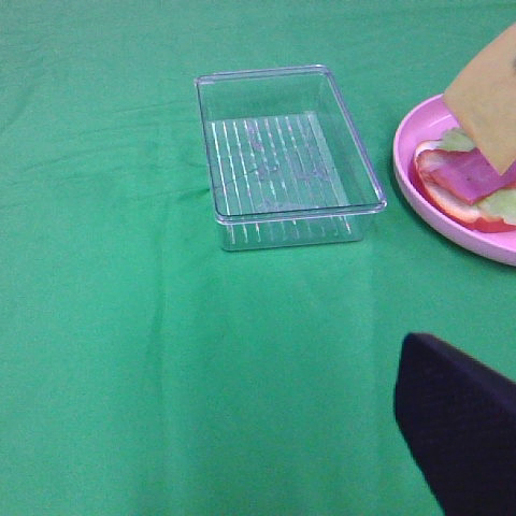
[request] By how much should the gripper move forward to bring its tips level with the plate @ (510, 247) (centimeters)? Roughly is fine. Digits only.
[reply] 27
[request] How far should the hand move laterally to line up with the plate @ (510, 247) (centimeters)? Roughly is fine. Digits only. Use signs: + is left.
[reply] -25
